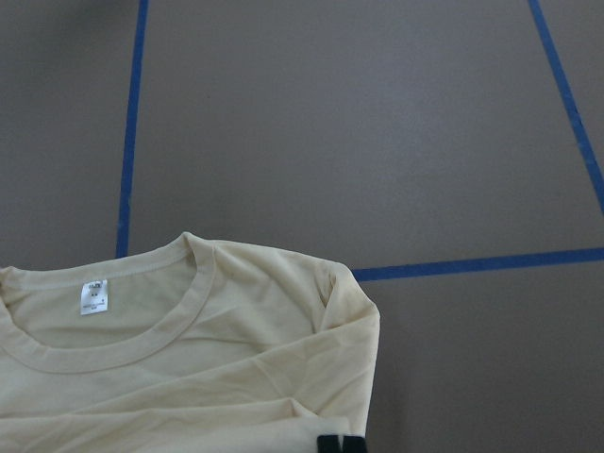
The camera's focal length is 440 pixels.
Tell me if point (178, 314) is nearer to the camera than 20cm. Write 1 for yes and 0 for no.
0
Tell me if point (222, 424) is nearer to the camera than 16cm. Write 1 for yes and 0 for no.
0
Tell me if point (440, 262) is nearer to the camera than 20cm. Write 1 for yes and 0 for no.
0
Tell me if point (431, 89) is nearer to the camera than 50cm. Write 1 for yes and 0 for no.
1
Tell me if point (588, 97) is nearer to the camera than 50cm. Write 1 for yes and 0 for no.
1
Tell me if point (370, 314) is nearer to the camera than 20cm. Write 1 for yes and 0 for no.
0
